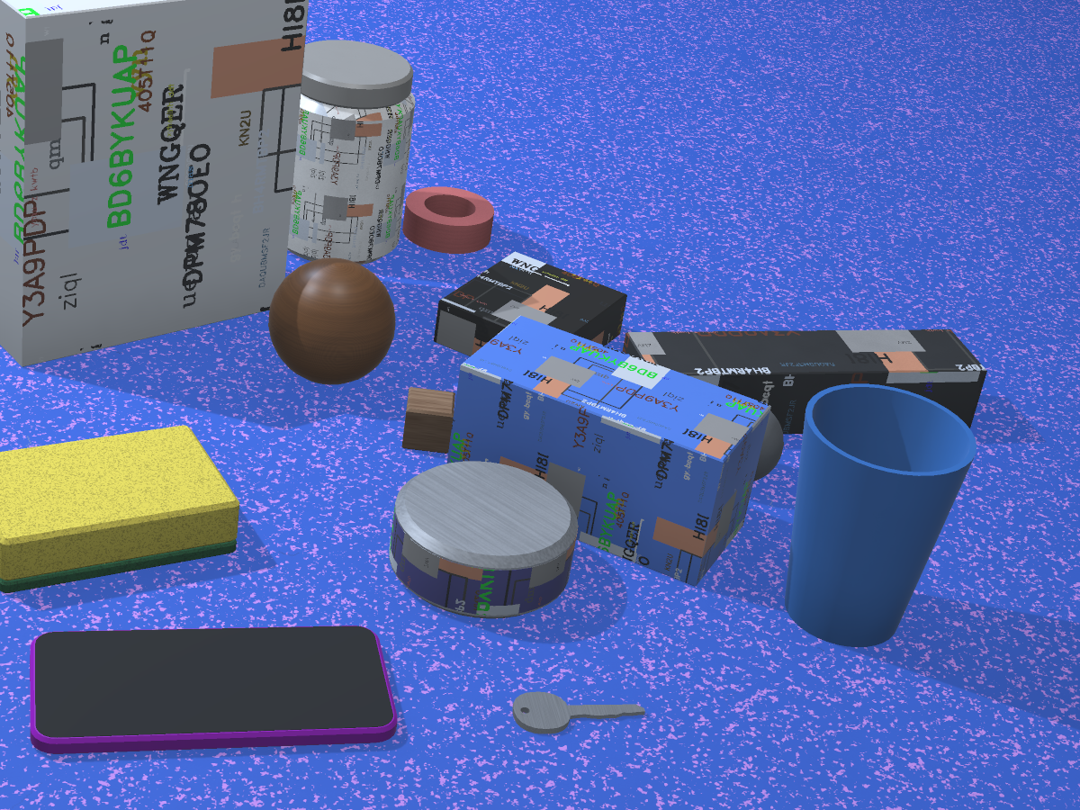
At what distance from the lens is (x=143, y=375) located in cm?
103.4

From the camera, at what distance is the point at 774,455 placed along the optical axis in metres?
1.007

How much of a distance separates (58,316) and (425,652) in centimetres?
29.5

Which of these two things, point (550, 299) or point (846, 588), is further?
point (550, 299)

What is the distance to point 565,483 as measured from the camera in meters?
0.948

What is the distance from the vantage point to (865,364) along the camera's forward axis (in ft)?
3.527

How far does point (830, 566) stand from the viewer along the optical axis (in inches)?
35.22

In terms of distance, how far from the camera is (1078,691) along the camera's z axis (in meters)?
0.912

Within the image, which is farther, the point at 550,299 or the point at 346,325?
the point at 550,299

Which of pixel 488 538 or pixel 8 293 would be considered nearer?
pixel 488 538

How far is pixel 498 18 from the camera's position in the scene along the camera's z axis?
1578 millimetres

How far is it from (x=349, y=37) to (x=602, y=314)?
0.482 metres

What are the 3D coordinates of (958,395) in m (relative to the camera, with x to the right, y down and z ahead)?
(0.231, -0.005, 1.094)

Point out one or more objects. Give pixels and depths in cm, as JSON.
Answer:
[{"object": "box", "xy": [529, 299], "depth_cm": 111.0}, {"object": "block", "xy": [428, 420], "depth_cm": 99.9}]

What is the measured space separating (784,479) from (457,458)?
0.181 meters

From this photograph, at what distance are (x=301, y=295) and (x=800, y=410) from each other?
0.903 ft

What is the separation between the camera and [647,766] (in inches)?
32.44

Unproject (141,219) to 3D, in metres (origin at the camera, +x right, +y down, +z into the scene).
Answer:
(-0.206, -0.096, 1.026)
